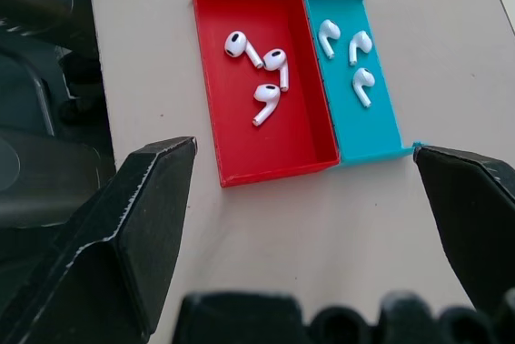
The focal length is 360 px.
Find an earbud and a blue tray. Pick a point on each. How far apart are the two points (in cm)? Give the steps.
Earbud: at (266, 94), depth ≈ 25.1 cm
Blue tray: at (367, 132), depth ≈ 28.0 cm
Offset across the image ≈ 8.2 cm
Depth offset = 28.0 − 25.1 = 2.9 cm
Distance = √(offset across the image² + depth offset²) = √(8.2² + 2.9²) = 8.7 cm
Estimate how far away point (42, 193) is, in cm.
33.3
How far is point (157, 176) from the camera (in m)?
0.07
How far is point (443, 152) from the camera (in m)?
0.09
